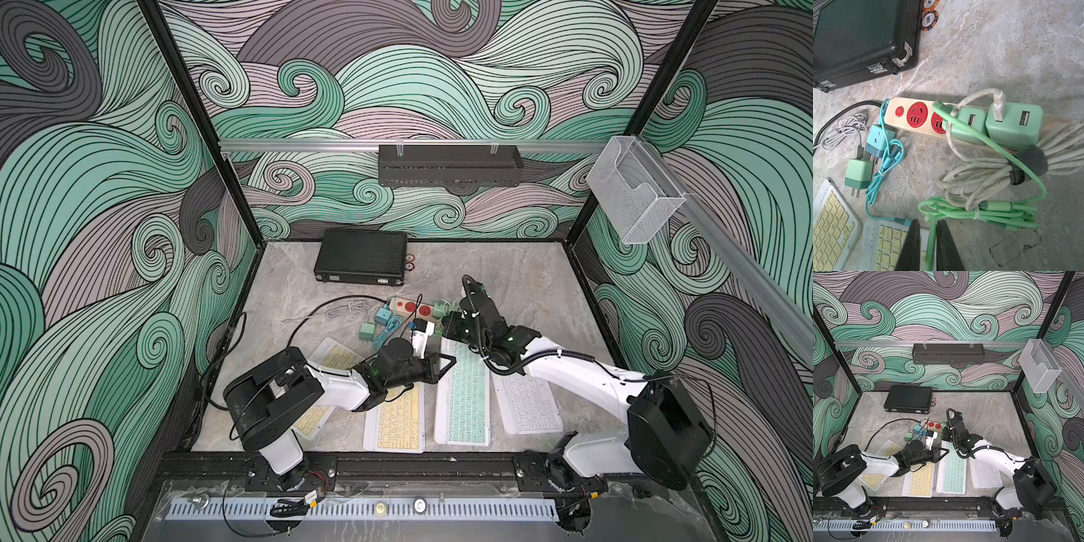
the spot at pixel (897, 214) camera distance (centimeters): 25
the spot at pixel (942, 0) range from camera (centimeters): 32
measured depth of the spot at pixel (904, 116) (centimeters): 25
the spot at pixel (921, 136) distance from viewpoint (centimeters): 27
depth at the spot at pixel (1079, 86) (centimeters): 21
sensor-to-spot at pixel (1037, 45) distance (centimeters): 24
